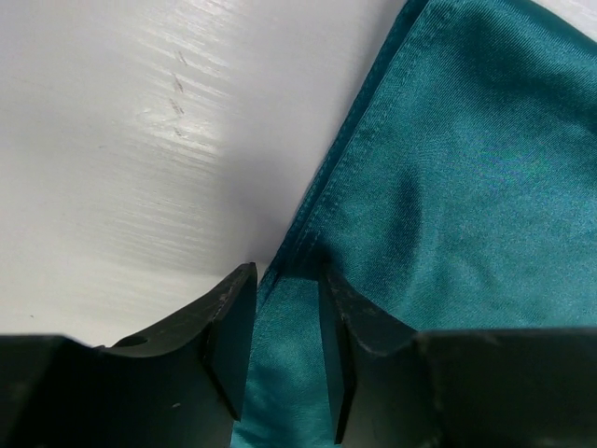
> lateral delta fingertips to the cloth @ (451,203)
right 6.5 cm
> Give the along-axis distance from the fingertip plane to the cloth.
1.7 cm
